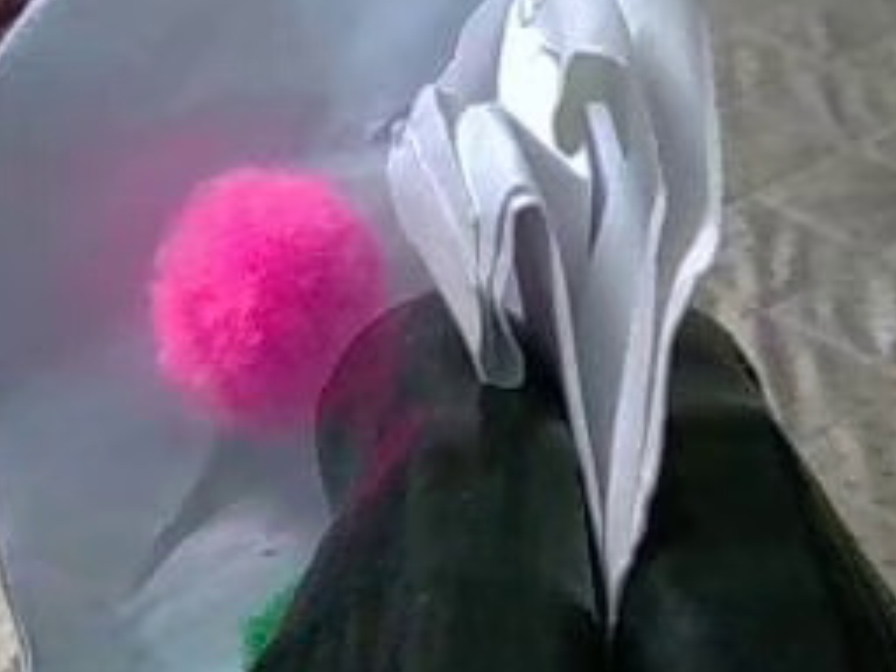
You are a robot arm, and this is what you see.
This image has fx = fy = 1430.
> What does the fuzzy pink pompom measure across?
1.8 centimeters
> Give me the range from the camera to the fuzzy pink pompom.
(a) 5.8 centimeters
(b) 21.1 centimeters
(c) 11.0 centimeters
(c)
